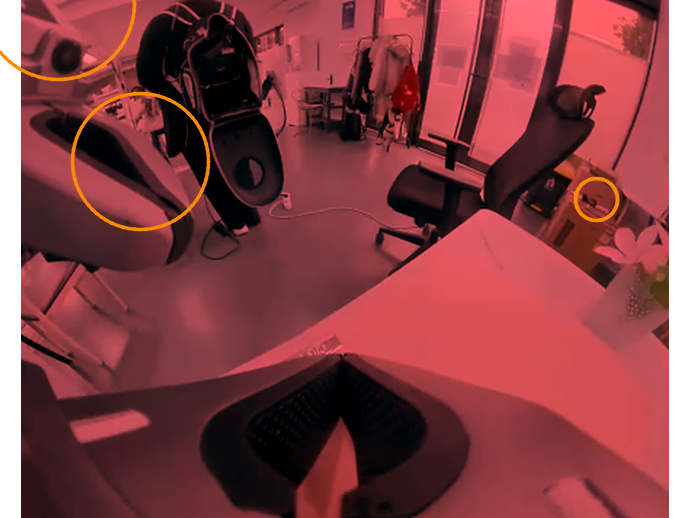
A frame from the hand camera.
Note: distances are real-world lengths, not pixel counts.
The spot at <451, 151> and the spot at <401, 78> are 1.8 meters apart.
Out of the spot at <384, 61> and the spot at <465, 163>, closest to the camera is the spot at <384, 61>.
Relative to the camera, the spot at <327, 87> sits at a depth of 2.7 meters.
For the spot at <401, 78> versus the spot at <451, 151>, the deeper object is the spot at <401, 78>.
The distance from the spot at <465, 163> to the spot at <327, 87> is 2.3 meters.
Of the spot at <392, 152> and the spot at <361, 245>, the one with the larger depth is the spot at <392, 152>.
